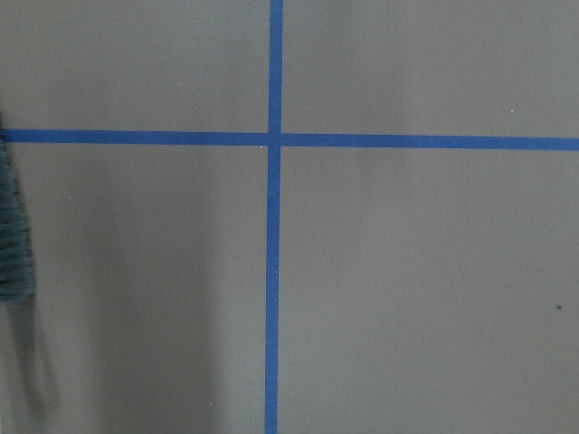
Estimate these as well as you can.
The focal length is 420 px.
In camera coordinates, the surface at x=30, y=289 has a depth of 12.5 inches.
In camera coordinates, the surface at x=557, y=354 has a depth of 13.4 inches.
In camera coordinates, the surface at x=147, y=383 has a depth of 12.8 inches.
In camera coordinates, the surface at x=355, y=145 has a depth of 12.9 inches.
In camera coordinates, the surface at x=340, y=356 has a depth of 13.1 inches.
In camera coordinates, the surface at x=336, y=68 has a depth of 12.8 inches.
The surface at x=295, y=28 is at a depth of 12.7 inches.
